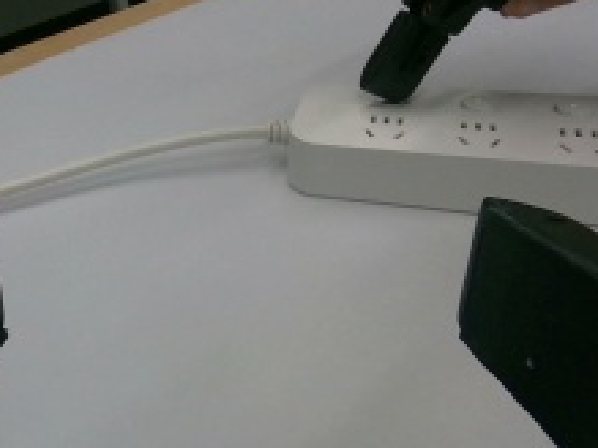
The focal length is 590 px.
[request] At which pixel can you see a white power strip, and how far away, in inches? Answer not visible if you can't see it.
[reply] (539, 157), 11.4 in
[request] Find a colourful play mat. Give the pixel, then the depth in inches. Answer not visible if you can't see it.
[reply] not visible
